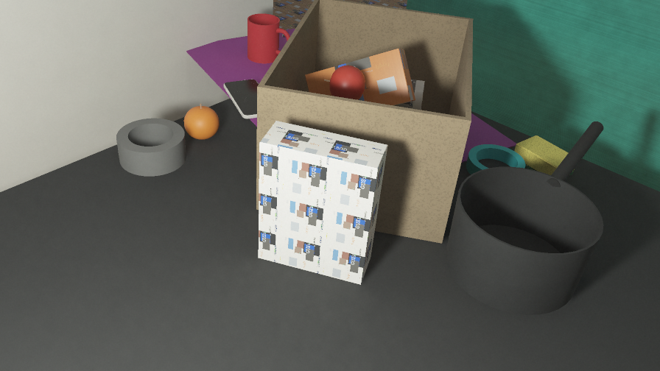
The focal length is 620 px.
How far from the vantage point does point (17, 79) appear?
118.1 cm

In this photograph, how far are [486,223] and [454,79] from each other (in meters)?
0.35

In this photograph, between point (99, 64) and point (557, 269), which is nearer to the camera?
point (557, 269)

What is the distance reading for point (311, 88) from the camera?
1090mm

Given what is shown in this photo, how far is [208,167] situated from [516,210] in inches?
20.71

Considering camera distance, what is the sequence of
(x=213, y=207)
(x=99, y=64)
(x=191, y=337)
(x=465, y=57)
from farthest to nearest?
(x=99, y=64) > (x=465, y=57) > (x=213, y=207) > (x=191, y=337)

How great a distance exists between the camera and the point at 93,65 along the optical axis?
129.4 cm

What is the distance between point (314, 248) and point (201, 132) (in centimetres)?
38.4

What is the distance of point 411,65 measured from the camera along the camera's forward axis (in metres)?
1.23

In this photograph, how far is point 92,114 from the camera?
1.34 meters

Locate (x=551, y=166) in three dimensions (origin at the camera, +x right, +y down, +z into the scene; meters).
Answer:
(0.400, -0.034, 1.117)

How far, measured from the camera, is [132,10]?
1307mm

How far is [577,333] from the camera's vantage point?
0.84 metres

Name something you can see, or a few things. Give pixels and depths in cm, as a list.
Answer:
- pot (525, 224): 99.8 cm
- box (319, 199): 81.7 cm
- phone (244, 96): 128.7 cm
- sponge (541, 154): 113.8 cm

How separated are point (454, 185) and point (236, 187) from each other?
36.9 centimetres

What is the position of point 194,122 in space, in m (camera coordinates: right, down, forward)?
(-0.246, -0.114, 1.122)

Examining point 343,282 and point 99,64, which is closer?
point 343,282

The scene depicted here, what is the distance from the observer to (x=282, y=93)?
0.87 m
